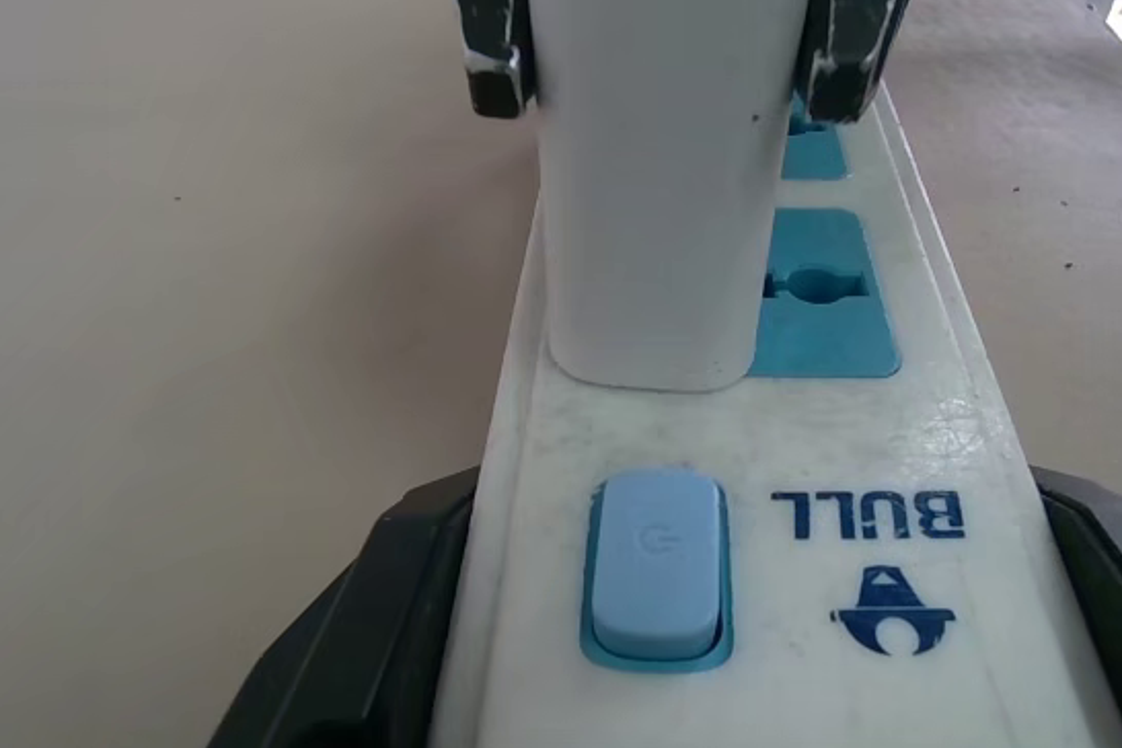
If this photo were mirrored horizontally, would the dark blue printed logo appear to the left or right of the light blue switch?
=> Left.
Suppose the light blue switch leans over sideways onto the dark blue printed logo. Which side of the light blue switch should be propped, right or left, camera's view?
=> Right.
